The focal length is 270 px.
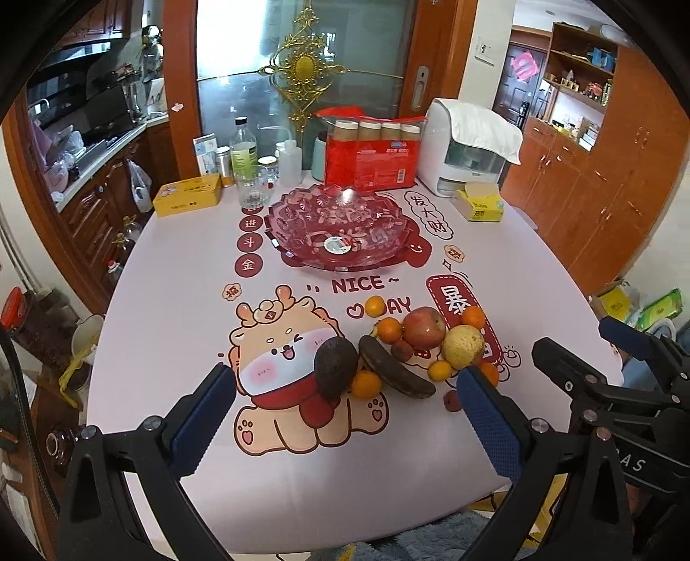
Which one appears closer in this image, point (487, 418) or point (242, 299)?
point (487, 418)

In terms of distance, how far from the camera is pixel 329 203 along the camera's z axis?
0.564 m

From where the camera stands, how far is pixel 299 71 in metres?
0.525

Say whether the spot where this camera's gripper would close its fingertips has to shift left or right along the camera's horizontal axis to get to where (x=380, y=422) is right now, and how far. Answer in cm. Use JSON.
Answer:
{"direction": "right", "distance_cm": 4.9}

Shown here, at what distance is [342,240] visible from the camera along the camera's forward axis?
21.06 inches

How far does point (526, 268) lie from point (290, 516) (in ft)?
2.319

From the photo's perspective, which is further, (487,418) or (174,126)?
(174,126)

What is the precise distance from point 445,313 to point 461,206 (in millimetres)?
386

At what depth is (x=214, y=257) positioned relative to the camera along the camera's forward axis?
1.567 feet

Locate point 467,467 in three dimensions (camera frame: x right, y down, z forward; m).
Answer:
(0.170, 0.239, 0.277)

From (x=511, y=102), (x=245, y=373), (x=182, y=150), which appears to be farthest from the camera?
(x=511, y=102)

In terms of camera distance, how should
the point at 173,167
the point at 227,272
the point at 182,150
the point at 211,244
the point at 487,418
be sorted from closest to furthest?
the point at 487,418, the point at 227,272, the point at 211,244, the point at 182,150, the point at 173,167

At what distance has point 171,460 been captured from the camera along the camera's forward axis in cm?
5.6

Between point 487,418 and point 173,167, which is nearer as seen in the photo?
point 487,418

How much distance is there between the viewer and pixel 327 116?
0.511 meters

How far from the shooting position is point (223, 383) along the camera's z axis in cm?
9.6

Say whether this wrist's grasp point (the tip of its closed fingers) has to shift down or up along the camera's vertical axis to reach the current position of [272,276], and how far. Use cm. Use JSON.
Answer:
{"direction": "up", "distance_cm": 6.4}

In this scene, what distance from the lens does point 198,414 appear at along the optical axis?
7.5cm

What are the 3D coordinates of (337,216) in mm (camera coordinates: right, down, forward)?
(-13, -168, 569)

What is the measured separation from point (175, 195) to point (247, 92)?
1.137 ft

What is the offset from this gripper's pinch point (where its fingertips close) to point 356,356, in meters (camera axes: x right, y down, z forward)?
(0.017, 0.048, 0.207)

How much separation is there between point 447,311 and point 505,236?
38.5 centimetres

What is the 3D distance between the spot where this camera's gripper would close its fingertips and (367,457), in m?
0.234

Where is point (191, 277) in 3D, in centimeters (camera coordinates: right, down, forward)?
(-28.6, -2.9, 44.1)

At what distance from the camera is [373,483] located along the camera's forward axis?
264 mm

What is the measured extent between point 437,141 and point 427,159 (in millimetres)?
73

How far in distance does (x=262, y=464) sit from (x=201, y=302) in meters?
0.281
